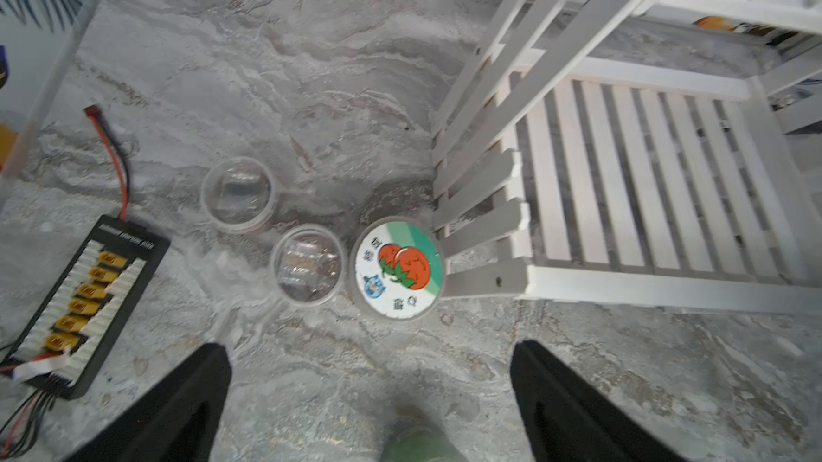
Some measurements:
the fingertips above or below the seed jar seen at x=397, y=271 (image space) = below
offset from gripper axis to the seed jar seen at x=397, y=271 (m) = right: 0.022; down: 0.090
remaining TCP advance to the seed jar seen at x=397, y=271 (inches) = 5.5
